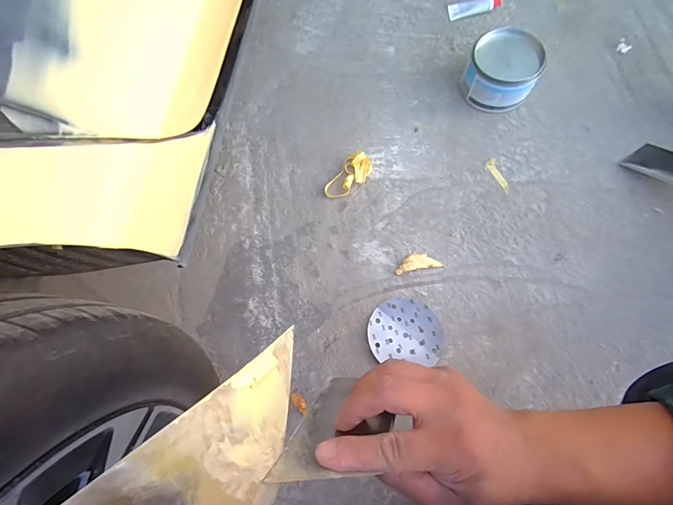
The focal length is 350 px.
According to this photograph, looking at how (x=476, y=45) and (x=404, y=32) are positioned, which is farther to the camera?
(x=404, y=32)

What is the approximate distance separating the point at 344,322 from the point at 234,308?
0.734ft

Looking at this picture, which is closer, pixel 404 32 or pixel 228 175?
pixel 228 175

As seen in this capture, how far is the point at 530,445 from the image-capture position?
0.820ft

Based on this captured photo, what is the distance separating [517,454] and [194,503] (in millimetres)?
206

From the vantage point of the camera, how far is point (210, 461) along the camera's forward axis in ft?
0.56

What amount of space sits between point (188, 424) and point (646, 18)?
4.278 ft

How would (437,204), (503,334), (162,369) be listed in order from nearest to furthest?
1. (162,369)
2. (503,334)
3. (437,204)

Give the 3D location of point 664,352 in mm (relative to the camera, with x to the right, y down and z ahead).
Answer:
(603, 184, 645)

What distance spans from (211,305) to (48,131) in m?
0.53

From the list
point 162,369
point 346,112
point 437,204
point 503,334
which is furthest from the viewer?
point 346,112

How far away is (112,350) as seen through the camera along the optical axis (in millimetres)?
291

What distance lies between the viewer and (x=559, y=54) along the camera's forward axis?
81.9cm

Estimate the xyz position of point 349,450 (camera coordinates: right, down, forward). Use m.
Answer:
(0.008, 0.127, 0.222)

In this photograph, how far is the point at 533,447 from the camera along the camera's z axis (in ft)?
0.82

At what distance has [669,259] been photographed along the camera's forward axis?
70.3cm

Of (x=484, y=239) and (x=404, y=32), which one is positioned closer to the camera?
(x=484, y=239)

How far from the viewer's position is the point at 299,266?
71.9 centimetres

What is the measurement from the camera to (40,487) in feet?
0.80

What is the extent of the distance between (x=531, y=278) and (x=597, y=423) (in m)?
0.48

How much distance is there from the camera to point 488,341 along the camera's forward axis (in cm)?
66.6

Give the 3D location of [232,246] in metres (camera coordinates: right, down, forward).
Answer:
(-0.223, -0.013, 0.739)
